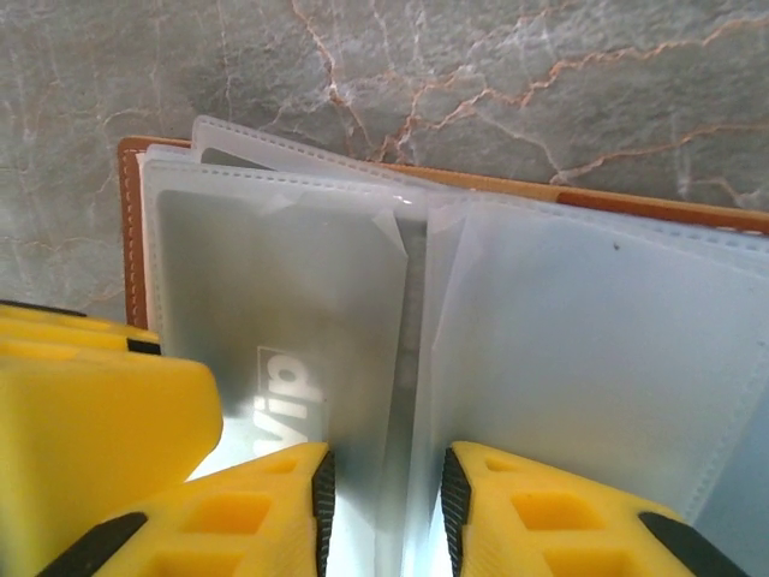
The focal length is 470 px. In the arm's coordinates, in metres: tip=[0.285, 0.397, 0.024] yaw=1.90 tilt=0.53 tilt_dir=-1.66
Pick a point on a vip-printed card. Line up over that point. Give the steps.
Vip-printed card: at (282, 397)
Where the gripper would land: (391, 461)
Gap right in the image ~ -0.020 m
Gap up in the image ~ 0.013 m
Image right, in the arm's axes = (cos(yaw), sin(yaw)) = (cos(1.90), sin(1.90)) = (-0.323, 0.946)
Image up, in the arm's axes = (-sin(yaw), cos(yaw)) = (-0.946, -0.323)
Move = gap right * image right + gap up * image up = -0.020 * (-0.323, 0.946) + 0.013 * (-0.946, -0.323) = (-0.006, -0.023) m
Goal = tip + move = (0.285, 0.397) + (-0.006, -0.023) = (0.279, 0.374) m
Distance to move = sqrt((-0.006)**2 + (-0.023)**2) = 0.024 m
Lined up before moving (within 0.02 m)? 0.024 >= 0.02, so no
